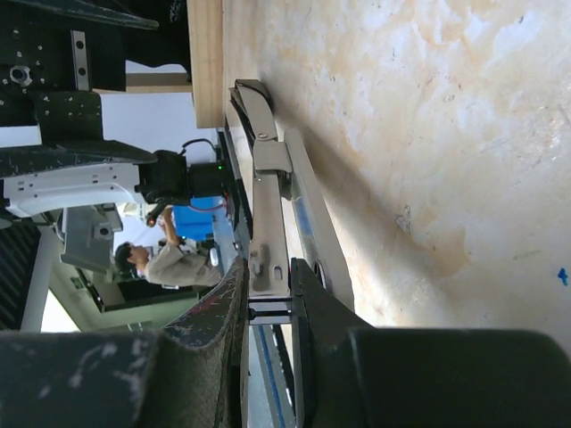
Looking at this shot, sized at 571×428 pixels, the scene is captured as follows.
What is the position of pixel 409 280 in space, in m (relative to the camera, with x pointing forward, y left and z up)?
(0.139, -0.049, -0.025)

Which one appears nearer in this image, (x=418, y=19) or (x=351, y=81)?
(x=418, y=19)

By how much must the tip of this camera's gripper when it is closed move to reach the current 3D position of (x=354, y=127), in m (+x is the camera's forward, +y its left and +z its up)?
(0.019, -0.037, 0.063)

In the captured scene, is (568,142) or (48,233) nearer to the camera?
(568,142)

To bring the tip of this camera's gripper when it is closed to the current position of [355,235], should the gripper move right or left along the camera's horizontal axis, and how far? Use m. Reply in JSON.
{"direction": "right", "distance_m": 0.040}

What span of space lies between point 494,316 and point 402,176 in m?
0.06

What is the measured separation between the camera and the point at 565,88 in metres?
0.07

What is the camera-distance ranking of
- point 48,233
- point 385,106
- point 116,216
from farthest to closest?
point 48,233 > point 116,216 > point 385,106

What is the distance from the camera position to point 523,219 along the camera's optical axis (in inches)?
3.47

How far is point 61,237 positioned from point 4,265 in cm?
394.6

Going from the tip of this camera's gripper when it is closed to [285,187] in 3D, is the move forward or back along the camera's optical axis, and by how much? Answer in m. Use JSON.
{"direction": "forward", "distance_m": 0.053}

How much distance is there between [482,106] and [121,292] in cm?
608.3

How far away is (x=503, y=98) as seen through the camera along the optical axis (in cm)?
8.9

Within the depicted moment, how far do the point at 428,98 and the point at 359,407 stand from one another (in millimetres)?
107

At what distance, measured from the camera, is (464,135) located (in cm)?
10.4

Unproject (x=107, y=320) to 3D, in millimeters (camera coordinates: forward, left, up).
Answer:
(5274, 2705, -1576)

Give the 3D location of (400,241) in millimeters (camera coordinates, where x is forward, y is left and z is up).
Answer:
(143, -47, -10)

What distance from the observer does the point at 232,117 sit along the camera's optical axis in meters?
0.55

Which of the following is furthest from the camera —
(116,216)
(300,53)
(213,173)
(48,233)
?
(48,233)

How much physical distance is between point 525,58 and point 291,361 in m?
0.36

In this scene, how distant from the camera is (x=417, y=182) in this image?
127 mm

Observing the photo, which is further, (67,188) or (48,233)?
(48,233)

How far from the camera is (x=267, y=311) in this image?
0.411 feet

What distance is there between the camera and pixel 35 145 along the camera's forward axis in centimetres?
25.3

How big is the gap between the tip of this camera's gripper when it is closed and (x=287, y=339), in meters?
0.23

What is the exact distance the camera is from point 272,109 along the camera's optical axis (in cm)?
31.0

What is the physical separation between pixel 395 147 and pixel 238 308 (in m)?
0.09
